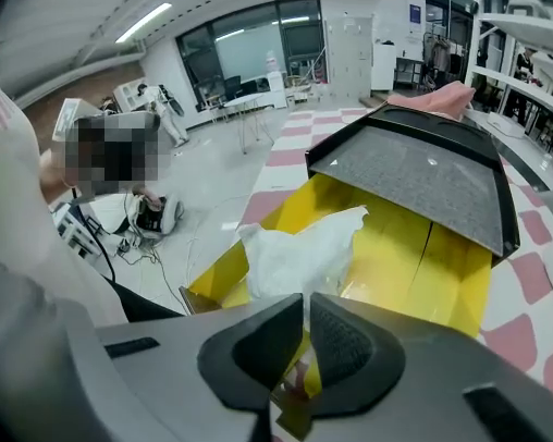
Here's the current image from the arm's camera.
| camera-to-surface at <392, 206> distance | 17 cm |
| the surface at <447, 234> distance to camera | 13 cm |
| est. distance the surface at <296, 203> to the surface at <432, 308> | 18 cm |
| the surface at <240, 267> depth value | 16 cm |
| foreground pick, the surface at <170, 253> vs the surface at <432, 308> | The surface at <432, 308> |
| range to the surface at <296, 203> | 18 cm |
